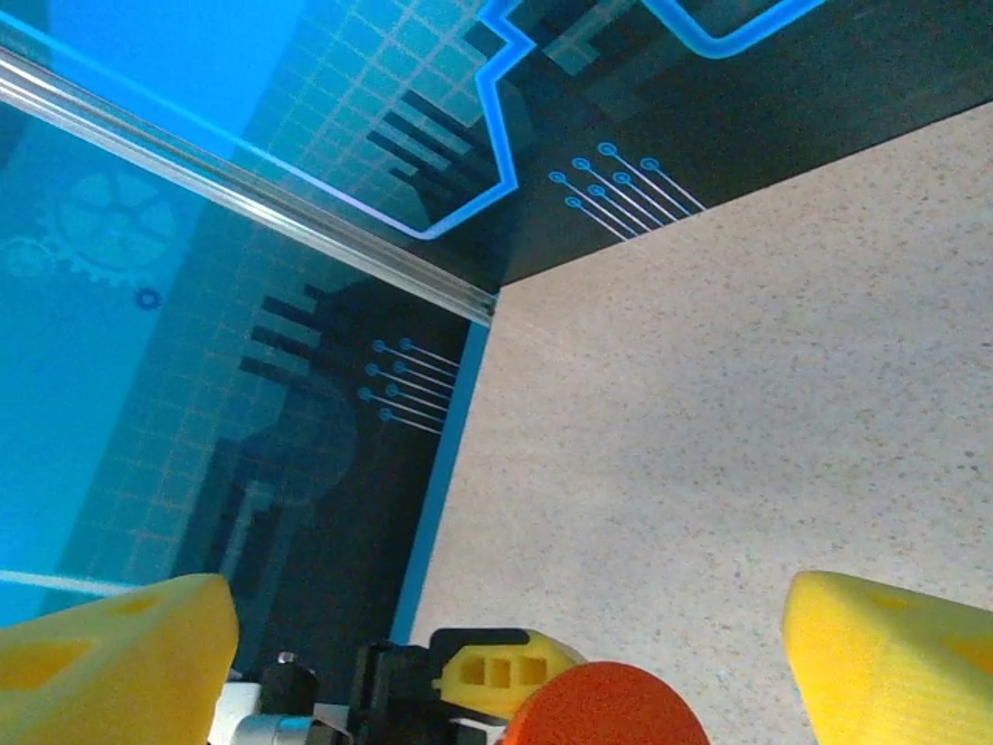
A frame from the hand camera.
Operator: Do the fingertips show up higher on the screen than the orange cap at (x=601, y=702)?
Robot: Yes.
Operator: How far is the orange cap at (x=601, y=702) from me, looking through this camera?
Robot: Approximately 0.150 metres.
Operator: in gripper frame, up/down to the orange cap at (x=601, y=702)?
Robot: Down by 0.066 metres.
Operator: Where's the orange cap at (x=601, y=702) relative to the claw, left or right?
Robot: Right.
